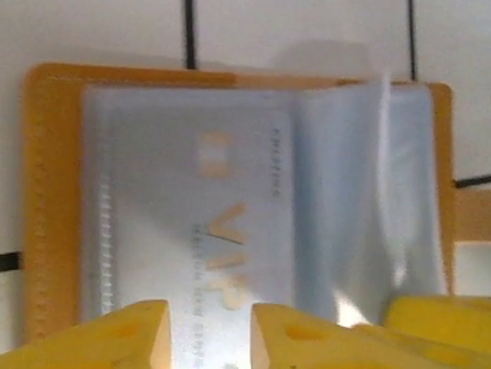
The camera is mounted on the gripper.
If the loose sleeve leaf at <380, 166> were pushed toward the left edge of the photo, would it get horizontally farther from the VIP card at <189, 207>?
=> No.
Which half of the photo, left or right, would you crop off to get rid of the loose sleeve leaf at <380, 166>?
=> Right.
